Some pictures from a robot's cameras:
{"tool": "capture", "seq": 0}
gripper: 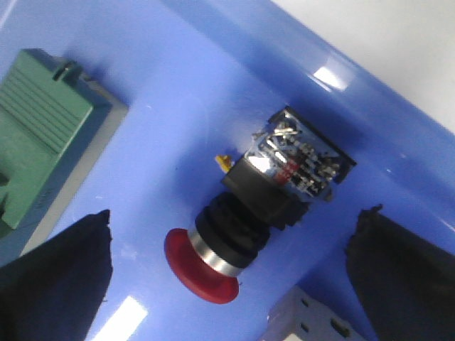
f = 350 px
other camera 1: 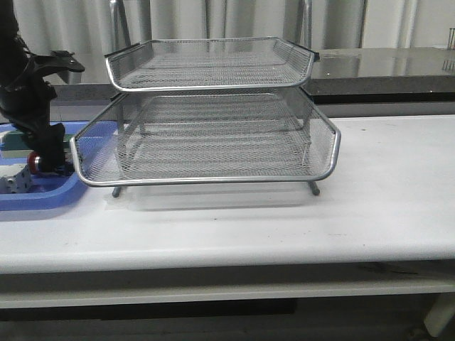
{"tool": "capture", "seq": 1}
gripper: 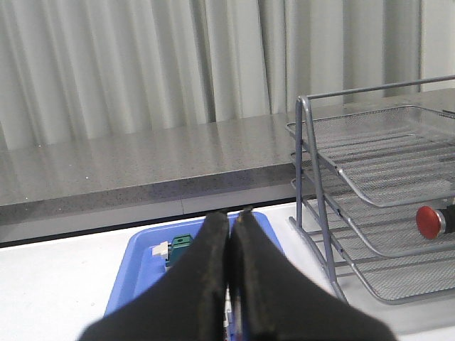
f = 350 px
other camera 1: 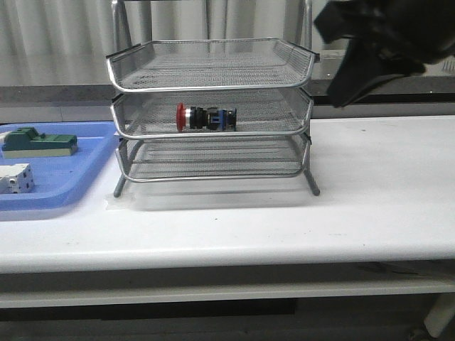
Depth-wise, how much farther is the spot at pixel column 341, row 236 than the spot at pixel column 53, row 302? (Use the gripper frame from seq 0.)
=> 8.4 cm more distance.
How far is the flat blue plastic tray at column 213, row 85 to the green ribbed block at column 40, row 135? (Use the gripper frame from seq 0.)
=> Estimated: 7.8 cm.
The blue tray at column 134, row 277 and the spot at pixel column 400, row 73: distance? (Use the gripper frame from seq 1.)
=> About 131.8 cm, straight-line.
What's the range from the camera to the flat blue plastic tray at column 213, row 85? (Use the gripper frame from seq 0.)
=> It's about 16.0 cm away.
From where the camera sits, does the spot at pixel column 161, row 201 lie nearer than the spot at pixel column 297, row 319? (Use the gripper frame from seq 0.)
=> No
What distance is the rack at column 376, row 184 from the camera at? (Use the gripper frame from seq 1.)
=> Looks like 46.0 cm.
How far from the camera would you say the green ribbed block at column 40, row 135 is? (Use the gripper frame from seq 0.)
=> Looks like 15.0 cm.
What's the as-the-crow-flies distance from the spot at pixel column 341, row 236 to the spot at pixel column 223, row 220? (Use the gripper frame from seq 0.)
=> Roughly 5.7 cm.
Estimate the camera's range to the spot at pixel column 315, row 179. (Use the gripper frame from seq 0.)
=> The depth is 12.7 cm.
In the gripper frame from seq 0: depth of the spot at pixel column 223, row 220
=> Around 13.5 cm.
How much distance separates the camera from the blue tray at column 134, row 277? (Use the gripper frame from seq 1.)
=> Roughly 56.5 cm from the viewpoint.
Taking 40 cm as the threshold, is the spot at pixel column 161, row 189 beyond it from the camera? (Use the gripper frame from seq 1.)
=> Yes
